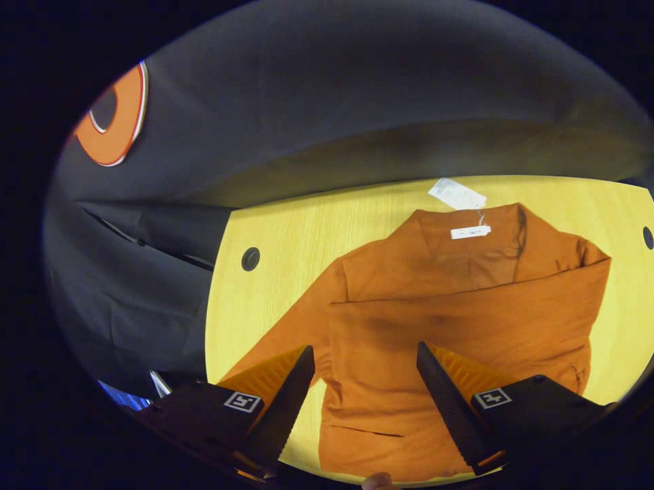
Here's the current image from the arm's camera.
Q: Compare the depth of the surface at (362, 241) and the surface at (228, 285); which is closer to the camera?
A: the surface at (362, 241)
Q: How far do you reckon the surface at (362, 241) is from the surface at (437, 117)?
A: 23.6 cm
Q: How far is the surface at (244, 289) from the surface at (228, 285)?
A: 6.1 cm
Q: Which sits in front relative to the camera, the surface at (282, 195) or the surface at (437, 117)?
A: the surface at (437, 117)
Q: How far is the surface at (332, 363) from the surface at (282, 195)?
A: 35.0 cm
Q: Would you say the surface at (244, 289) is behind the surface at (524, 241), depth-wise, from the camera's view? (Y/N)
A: Y
